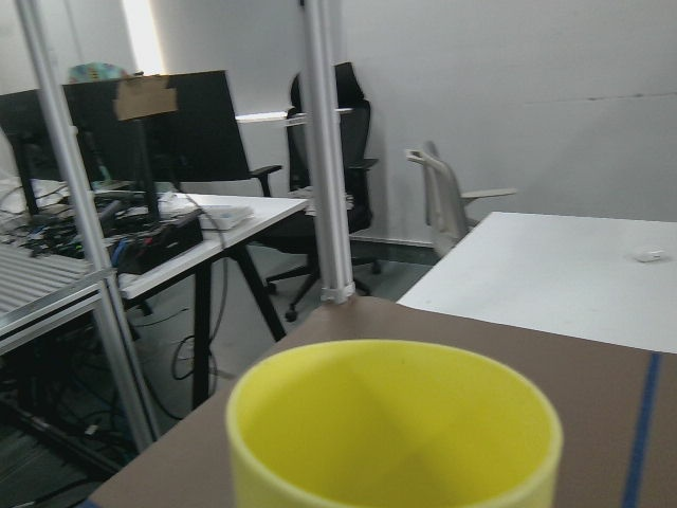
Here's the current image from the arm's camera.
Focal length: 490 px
Locate a yellow cup and estimate the distance from the camera (meters).
=> (394, 422), 0.144 meters
depth from camera for the point at (481, 477)
[meters] Answer in a sentence.
=> As far as I can tell, the point at (481, 477) is 0.124 meters from the camera.
Which would the camera see as farther away: the point at (520, 489) or the point at (614, 18)? Answer in a sentence.
=> Of the point at (520, 489) and the point at (614, 18), the one sitting further away is the point at (614, 18).
